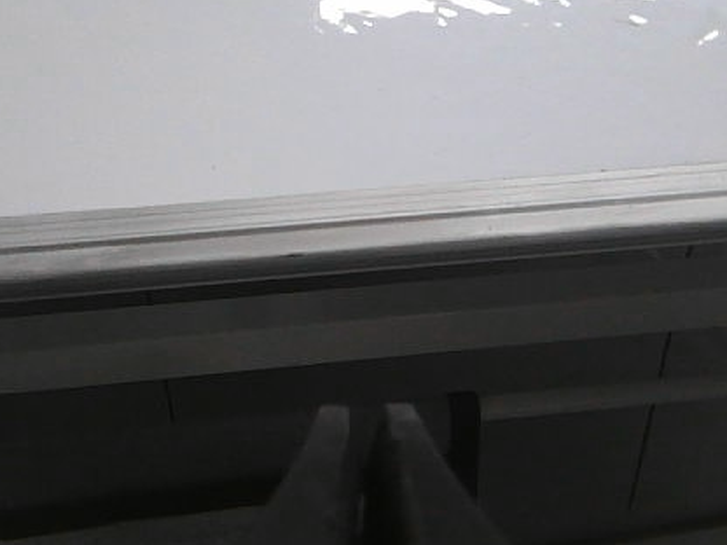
From this vantage point, how far off is the spot at column 572, row 269?
[A] 89.7 centimeters
[B] 24.4 centimeters
[C] 58.1 centimeters
[D] 37.7 centimeters
Answer:
[B]
If I'm looking through this camera, how far away is the spot at column 180, row 177?
[A] 24.2 centimeters
[B] 49.6 centimeters
Answer:
[A]
Based on this photo, what's the distance between the spot at column 72, row 210 and the spot at column 493, row 28?
[A] 13.2 centimeters
[B] 6.4 centimeters
Answer:
[A]
Give me the depth of the spot at column 39, row 343.
[A] 10.2 centimeters
[B] 15.6 centimeters
[C] 36.4 centimeters
[D] 23.9 centimeters
Answer:
[D]
